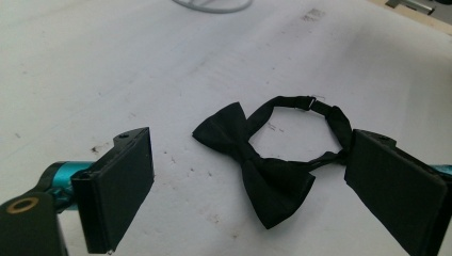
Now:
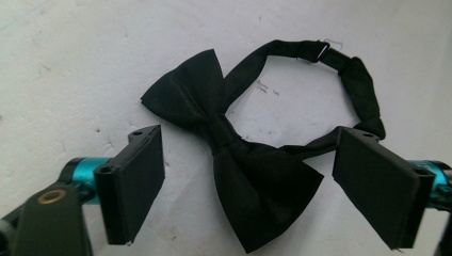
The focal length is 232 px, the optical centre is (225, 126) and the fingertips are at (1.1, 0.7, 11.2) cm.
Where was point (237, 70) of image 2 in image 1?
[254, 115]
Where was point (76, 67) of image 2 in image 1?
[150, 114]
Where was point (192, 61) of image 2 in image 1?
[225, 109]
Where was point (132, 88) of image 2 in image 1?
[186, 126]
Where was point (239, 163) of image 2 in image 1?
[259, 169]
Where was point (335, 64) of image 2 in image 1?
[322, 111]
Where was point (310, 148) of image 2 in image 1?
[310, 164]
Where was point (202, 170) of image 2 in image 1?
[234, 178]
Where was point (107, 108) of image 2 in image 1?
[170, 139]
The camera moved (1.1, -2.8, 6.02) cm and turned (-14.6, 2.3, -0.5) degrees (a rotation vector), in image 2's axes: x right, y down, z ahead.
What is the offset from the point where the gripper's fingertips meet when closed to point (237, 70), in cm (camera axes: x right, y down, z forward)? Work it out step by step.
Match in image 1: (254, 115)
Lens distortion: small
Without the rotation = (254, 115) rotated by (14.6, -2.3, 0.5) degrees = (246, 54)
Shift in y = 54 - 70 = -16 px
Pixels from centre = 54 - 126 = -72 px
Depth = (focal length * move down - pixels from centre * move ahead) / shift = (232 * (-2.8) - (-72) * 6.02) / (-16) = (-649.6 - (-433.44)) / (-16) = -216.16 / (-16) = 13.5 cm
Right of the camera = (x - centre x) * depth / focal length = (237 - 225) * 13.5 / 232 = 0.7 cm
Down from the camera = (y - centre y) * depth / focal length = (70 - 126) * 13.5 / 232 = -3.3 cm
Offset = (right, down, depth) - fingertips = (0.7, -3.3, 13.5) - (1.1, 0.7, 11.2) = (-0.4, -4.0, 2.3) cm
Would closing now pinch that exact spot? no
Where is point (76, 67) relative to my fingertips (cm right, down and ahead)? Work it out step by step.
Match in image 1: (150, 114)
Lens distortion: small
Without the rotation = (150, 114) rotated by (14.6, -2.3, 0.5) degrees = (136, 51)
Shift in x = 136 - 76 = 60 px
Pixels from centre = 136 - 225 = -89 px
Depth = (focal length * move right - pixels from centre * move ahead) / shift = (232 * 1.1 - (-89) * 6.02) / 60 = (255.2 - (-535.78)) / 60 = 790.98 / 60 = 13.2 cm
Right of the camera = (x - centre x) * depth / focal length = (76 - 225) * 13.2 / 232 = -8.5 cm
Down from the camera = (y - centre y) * depth / focal length = (67 - 126) * 13.2 / 232 = -3.4 cm
Offset = (right, down, depth) - fingertips = (-8.5, -3.4, 13.2) - (1.1, 0.7, 11.2) = (-9.6, -4.1, 2.0) cm
Would closing now pinch that exact spot? no
